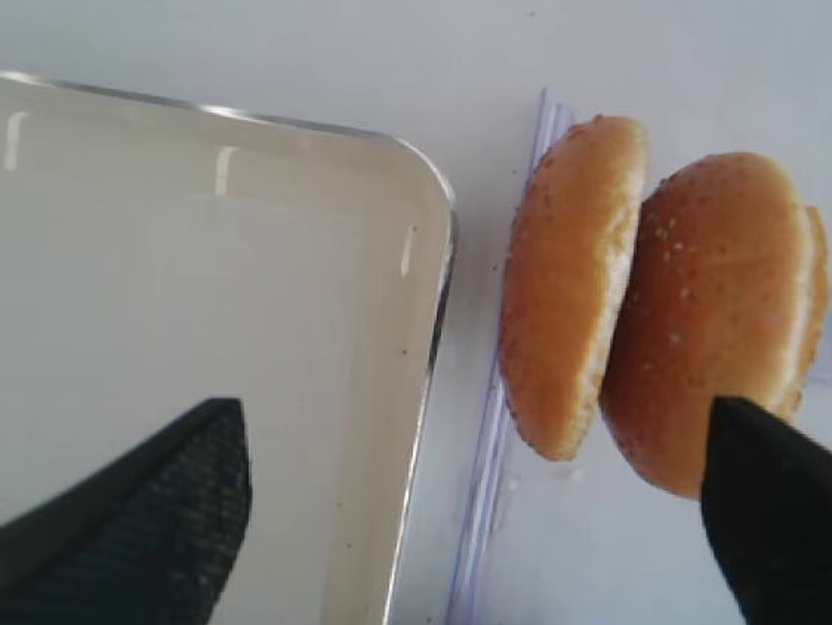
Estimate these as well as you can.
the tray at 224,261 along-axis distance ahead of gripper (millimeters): 135
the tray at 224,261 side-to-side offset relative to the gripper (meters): left 0.087
